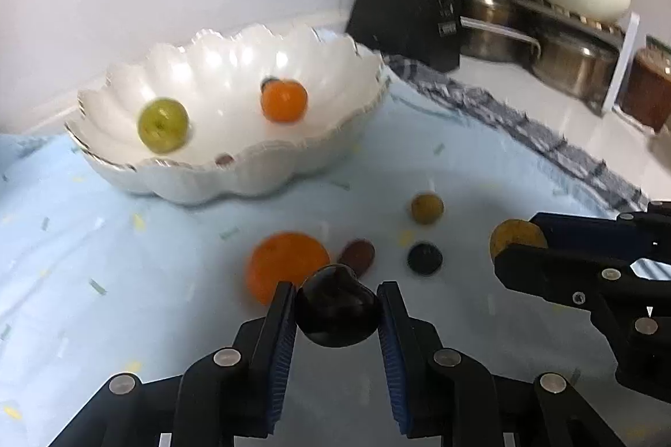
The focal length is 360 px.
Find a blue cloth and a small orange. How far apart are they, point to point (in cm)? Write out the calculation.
Blue cloth: at (70, 271), depth: about 19.9 cm
Small orange: at (284, 101), depth: about 31.3 cm
Difference across the image: about 20.2 cm
Depth difference = 31.3 - 19.9 = 11.4 cm
Distance = sqrt(difference across the image^2 + depth difference^2) = sqrt(20.2^2 + 11.4^2) = 23.2 cm
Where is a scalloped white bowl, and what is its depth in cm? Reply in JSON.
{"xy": [248, 179], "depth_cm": 21.3}
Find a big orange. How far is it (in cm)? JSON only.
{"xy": [283, 271], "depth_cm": 17.8}
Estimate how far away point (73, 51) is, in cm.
28.5
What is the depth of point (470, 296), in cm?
20.0
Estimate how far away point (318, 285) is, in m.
0.11
